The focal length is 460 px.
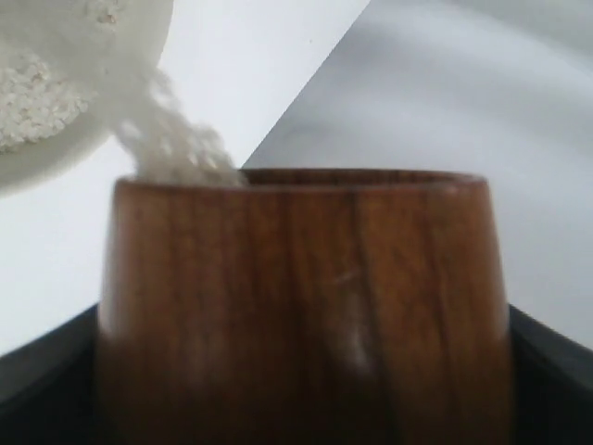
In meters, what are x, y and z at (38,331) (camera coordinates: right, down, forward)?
(-0.160, 0.079, 0.287)

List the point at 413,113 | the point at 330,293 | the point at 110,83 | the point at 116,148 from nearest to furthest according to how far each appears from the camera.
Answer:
the point at 330,293, the point at 110,83, the point at 116,148, the point at 413,113

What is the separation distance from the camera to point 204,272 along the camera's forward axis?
0.223 ft

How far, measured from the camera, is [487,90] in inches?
21.89

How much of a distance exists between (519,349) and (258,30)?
314mm

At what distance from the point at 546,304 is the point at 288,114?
36.0 cm

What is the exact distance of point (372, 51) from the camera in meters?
0.604

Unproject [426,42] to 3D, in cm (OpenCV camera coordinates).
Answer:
(17.0, -21.0, 59.5)

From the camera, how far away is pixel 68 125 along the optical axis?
17.9cm

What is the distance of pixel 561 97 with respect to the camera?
0.537 m

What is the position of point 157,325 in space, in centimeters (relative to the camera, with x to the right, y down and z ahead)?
(-2.1, 1.9, 7.1)

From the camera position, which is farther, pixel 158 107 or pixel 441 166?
pixel 441 166

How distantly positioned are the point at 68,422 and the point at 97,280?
0.852 feet

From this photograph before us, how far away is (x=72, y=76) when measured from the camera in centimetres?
17.2

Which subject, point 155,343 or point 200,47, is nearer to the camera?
point 155,343

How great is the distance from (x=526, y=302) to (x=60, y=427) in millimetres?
468

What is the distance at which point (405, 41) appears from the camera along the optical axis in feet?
1.973

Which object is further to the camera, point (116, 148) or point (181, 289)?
point (116, 148)

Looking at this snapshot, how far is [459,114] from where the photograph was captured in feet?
1.808

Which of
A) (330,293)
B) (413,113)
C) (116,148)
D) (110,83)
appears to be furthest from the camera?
(413,113)

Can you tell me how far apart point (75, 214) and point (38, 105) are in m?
0.115

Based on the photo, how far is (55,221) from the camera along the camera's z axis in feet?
0.833

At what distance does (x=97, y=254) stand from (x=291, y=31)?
24.0 centimetres
